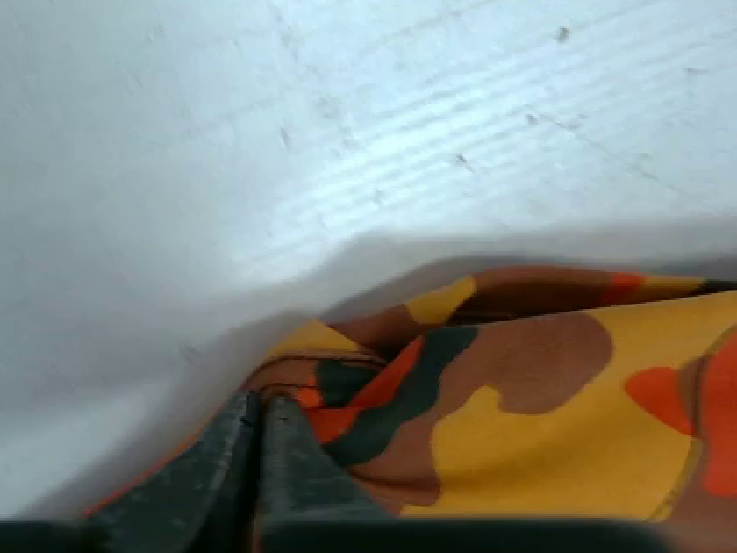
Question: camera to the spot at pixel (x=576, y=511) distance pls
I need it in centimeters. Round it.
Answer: 18

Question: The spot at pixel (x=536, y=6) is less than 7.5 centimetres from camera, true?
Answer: no

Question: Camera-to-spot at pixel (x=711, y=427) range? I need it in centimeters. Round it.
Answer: 20

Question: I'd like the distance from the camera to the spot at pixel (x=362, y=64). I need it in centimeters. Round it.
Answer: 15

